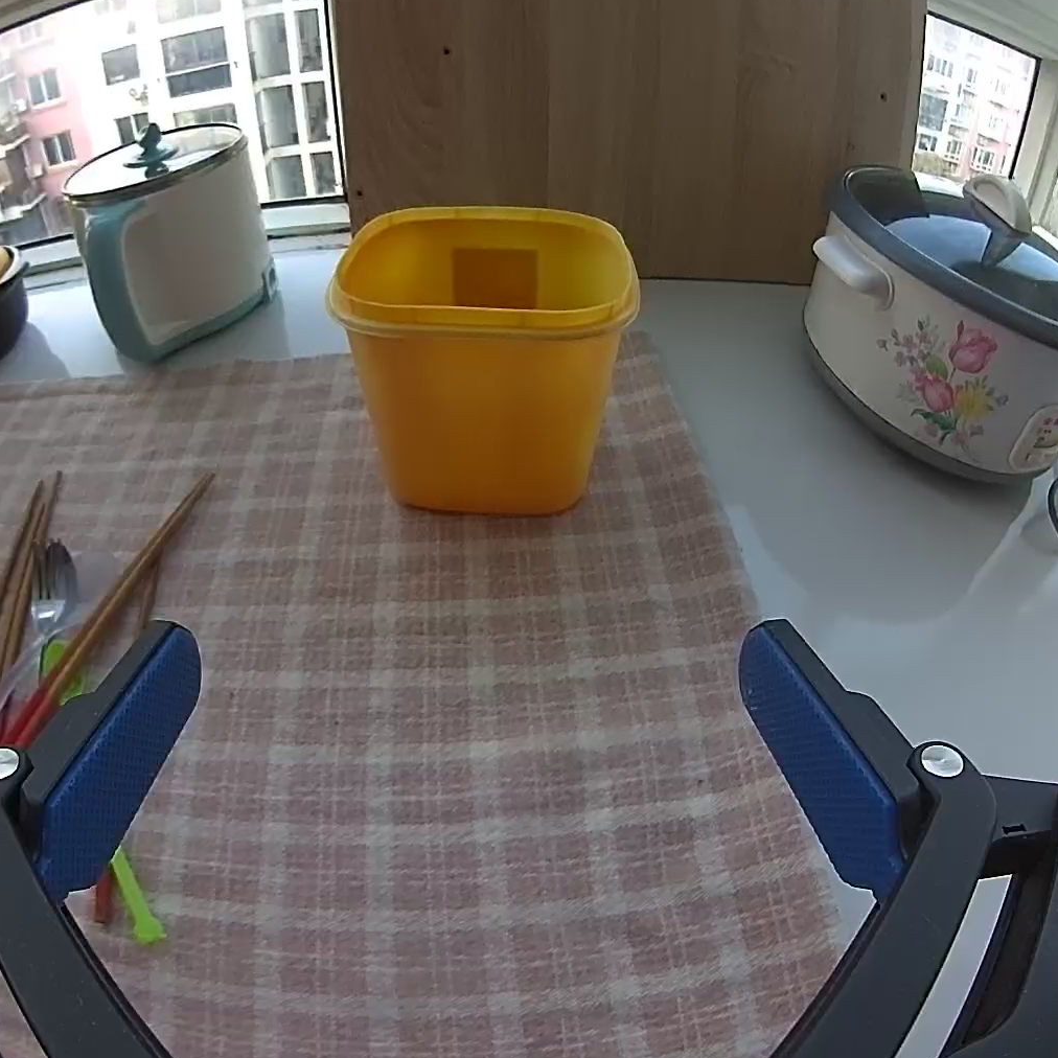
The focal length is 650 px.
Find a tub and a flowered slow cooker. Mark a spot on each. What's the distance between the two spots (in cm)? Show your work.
Tub: pixel (484, 382), depth ≈ 29.1 cm
Flowered slow cooker: pixel (965, 329), depth ≈ 30.2 cm
Offset in the image plane ≈ 29.6 cm
Depth offset = 30.2 - 29.1 = 1.1 cm
Distance = √(offset in the image plane² + depth offset²) = √(29.6² + 1.1²) = 29.6 cm
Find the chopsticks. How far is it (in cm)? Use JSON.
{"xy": [108, 612], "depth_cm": 30.7}
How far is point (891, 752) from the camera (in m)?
0.066
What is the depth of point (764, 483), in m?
0.385
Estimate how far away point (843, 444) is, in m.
0.410
